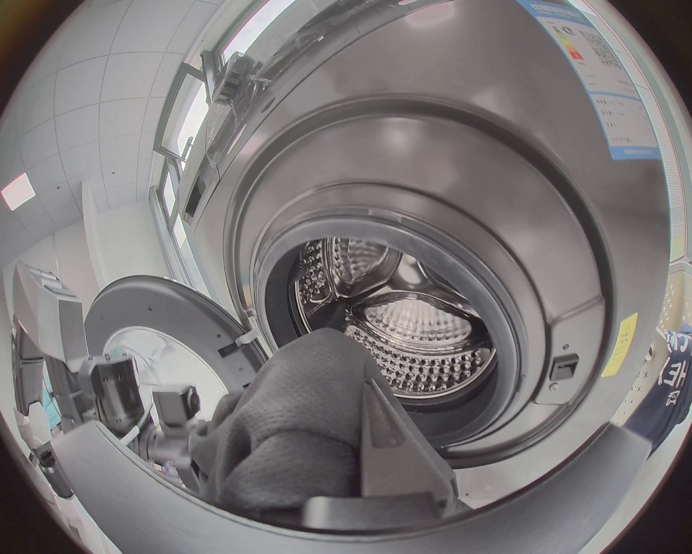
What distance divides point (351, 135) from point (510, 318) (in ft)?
0.512

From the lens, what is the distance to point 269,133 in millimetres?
128

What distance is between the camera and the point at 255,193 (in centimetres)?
16.9

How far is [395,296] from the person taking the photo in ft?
1.539

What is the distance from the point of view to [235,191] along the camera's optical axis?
7.11 inches

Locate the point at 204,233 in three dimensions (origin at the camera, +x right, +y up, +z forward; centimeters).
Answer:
(-23.9, 7.1, 26.6)

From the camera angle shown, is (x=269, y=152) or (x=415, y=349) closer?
(x=269, y=152)

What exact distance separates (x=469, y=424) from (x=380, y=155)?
10.57 inches

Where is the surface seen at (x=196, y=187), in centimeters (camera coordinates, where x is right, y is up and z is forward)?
(-22.4, 13.3, 21.9)

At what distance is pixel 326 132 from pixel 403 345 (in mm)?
504

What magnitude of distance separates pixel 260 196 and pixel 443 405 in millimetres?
352

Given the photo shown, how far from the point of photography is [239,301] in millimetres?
291

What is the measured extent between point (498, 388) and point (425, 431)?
146mm

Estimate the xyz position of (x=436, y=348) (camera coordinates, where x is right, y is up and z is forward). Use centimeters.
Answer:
(22.9, -18.4, 43.0)

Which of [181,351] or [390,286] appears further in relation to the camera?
[390,286]

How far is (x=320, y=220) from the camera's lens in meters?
0.138

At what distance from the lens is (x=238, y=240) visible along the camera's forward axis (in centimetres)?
21.9

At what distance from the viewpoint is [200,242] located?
0.954 feet

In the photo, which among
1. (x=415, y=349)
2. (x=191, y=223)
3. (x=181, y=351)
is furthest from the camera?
(x=415, y=349)

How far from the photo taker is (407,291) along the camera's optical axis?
1.456 feet

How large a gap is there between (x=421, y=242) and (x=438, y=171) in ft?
0.138

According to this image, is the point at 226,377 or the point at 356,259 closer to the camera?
the point at 226,377

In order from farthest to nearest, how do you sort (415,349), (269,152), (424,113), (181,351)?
(415,349) > (181,351) > (269,152) > (424,113)
